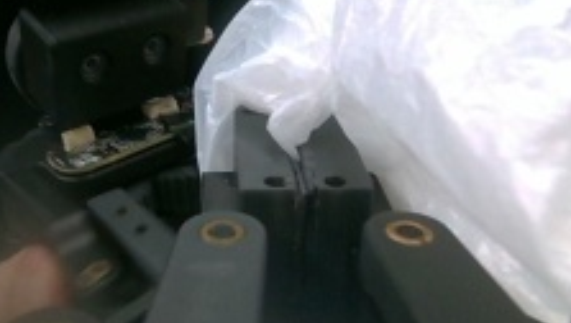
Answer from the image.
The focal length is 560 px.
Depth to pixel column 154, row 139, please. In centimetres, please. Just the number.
15.5
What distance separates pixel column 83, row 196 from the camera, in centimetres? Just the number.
14.0
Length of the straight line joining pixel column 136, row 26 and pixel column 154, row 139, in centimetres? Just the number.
3.2
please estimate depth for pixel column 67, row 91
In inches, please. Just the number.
5.6
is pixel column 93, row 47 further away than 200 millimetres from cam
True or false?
False
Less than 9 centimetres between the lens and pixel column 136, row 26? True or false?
False
